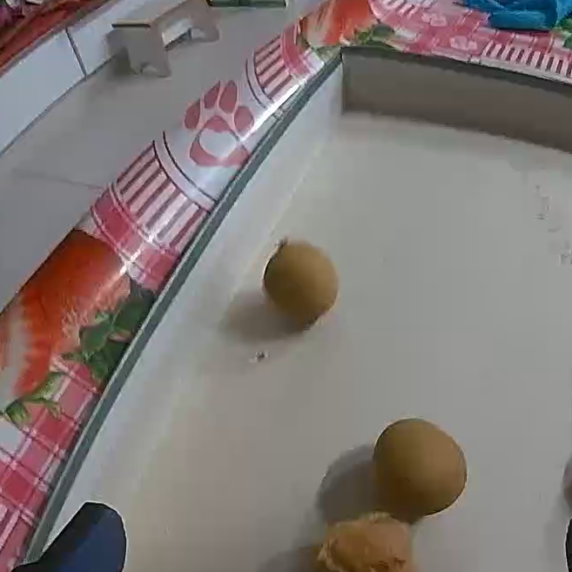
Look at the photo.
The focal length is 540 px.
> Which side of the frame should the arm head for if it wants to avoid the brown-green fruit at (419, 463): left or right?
left
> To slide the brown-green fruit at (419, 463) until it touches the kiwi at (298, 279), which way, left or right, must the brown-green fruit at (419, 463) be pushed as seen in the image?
left
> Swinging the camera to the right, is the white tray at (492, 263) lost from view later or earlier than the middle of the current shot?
later
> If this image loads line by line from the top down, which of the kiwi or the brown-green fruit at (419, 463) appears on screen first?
the kiwi
